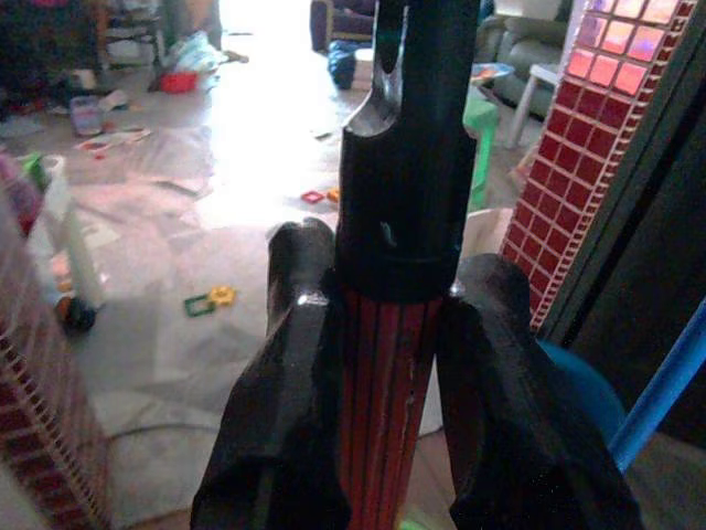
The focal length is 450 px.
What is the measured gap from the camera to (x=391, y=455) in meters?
0.104

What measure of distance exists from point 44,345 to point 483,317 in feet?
2.234

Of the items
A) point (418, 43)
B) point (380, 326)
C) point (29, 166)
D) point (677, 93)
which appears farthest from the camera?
point (29, 166)

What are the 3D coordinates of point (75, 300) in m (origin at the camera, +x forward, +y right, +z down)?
(1.072, -0.674, 0.091)

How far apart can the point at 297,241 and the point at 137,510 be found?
35.88 inches

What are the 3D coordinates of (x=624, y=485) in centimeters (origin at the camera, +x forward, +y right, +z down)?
(6.1, 3.7, 3.0)

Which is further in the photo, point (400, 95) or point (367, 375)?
point (367, 375)

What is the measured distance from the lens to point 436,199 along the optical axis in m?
0.071

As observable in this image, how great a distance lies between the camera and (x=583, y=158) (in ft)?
2.576

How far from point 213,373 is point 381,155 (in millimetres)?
1057

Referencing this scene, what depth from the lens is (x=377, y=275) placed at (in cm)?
7.8

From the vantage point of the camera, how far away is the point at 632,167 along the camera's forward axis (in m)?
0.743

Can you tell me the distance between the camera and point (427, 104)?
0.065 m

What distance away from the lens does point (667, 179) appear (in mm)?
752

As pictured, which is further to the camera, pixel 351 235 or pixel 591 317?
pixel 591 317

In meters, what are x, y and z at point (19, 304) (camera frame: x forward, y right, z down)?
(0.528, -0.398, 0.049)

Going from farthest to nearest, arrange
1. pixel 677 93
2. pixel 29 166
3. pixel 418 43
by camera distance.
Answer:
1. pixel 29 166
2. pixel 677 93
3. pixel 418 43

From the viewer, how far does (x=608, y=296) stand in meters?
0.901

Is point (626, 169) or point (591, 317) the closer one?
point (626, 169)

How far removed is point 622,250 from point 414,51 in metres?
0.937

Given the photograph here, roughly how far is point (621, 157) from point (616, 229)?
15.4cm

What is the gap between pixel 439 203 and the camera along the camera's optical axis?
0.234 ft

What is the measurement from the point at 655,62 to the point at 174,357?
1.082 m
